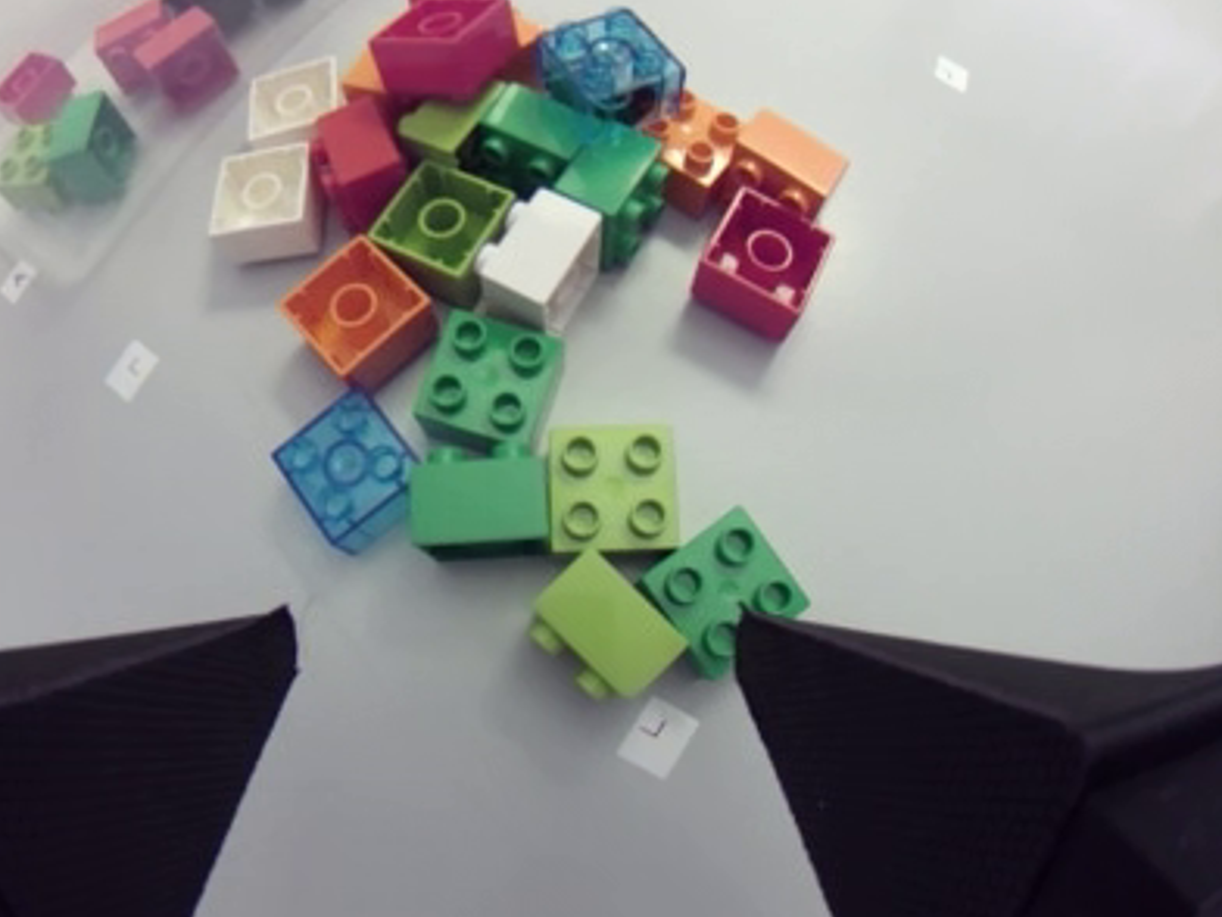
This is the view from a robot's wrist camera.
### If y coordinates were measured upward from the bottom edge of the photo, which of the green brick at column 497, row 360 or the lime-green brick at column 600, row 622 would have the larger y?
the green brick

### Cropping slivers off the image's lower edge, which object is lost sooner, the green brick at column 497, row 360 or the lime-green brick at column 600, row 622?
the lime-green brick

